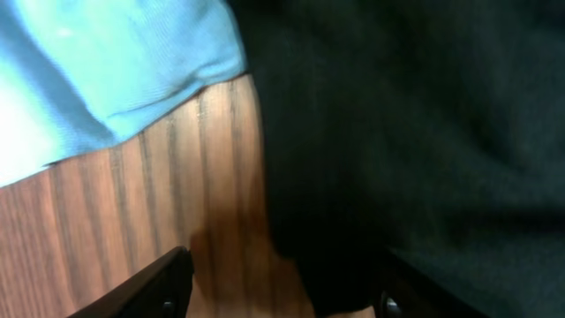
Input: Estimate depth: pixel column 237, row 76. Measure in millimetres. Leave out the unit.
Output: 87
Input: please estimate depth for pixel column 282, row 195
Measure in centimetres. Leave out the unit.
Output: 9.4
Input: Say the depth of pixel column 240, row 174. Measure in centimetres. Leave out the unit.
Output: 9.4
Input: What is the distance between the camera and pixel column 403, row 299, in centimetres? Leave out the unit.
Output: 7.1
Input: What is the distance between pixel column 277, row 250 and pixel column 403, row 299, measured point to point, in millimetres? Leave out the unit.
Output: 42
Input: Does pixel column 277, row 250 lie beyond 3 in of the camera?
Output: Yes.
